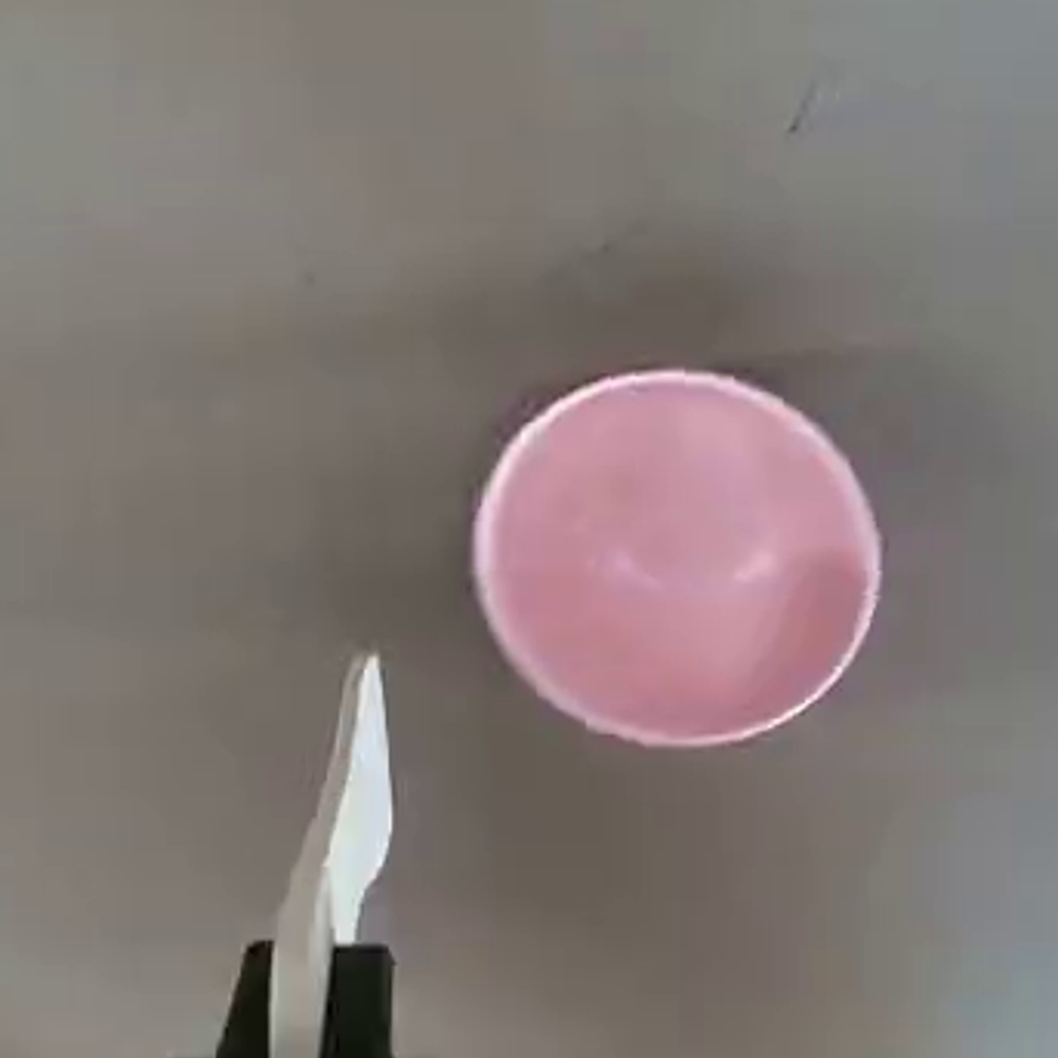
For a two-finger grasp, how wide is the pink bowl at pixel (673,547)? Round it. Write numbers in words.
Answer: Twelve centimetres.
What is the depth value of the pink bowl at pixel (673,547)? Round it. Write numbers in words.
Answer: Forty-one centimetres.
